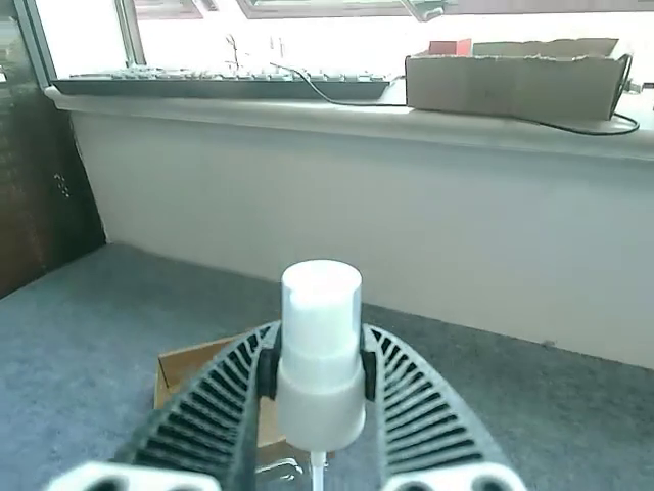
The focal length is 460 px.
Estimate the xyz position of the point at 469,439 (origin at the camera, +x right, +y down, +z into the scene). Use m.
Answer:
(0.024, 0.036, 0.085)

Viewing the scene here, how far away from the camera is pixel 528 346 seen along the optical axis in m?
0.53

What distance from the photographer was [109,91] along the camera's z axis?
601mm

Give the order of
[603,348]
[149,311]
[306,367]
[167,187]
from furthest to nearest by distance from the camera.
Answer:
1. [167,187]
2. [149,311]
3. [603,348]
4. [306,367]

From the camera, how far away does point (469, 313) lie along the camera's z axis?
1.843ft

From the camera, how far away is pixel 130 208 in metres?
0.76

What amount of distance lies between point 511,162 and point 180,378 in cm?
41.3

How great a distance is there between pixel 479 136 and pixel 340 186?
0.607 ft

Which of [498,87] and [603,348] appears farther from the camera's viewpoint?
[603,348]

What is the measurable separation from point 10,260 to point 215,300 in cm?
32.2

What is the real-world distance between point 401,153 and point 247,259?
30.5 centimetres

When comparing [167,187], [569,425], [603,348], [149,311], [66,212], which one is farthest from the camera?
[66,212]

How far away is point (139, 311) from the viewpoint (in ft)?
2.08

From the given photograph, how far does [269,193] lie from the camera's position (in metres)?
0.61

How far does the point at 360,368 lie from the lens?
12.1cm

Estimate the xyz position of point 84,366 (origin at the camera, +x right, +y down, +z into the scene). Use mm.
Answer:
(-298, 141, 542)

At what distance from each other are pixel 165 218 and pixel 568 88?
1.931 ft

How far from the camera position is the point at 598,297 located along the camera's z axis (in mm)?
483

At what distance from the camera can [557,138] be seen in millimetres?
397

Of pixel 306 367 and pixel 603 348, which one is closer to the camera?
pixel 306 367

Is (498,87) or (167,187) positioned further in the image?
(167,187)

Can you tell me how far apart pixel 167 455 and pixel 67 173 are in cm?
78.4

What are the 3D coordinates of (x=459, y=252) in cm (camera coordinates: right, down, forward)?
(13.9, 0.7, 52.9)
